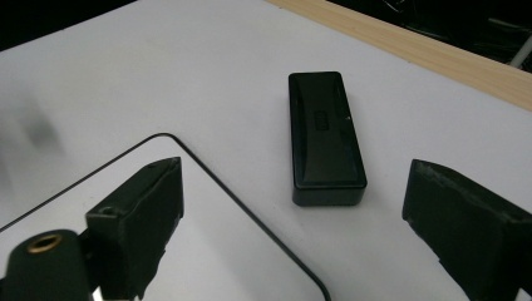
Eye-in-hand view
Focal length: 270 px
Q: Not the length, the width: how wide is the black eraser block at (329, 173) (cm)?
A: 5
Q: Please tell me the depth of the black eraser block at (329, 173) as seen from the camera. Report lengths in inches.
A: 7
